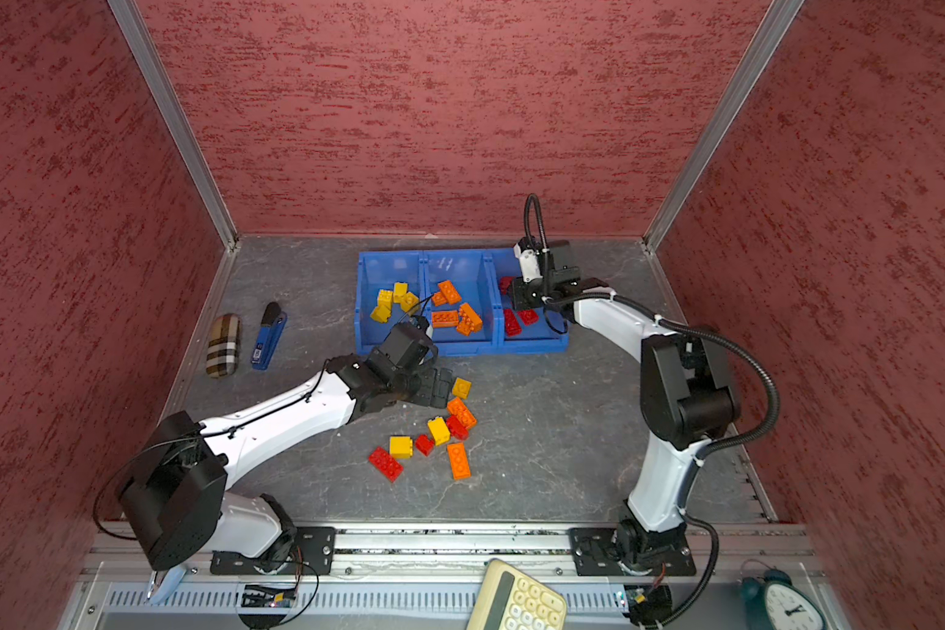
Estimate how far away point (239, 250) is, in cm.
123.4
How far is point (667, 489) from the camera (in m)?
0.59
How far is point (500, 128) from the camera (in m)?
1.00
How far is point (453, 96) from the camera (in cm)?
93.9
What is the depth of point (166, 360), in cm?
99.0
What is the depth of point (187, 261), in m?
1.07
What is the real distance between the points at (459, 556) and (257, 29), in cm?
103.4
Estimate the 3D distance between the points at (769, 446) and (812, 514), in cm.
12.3
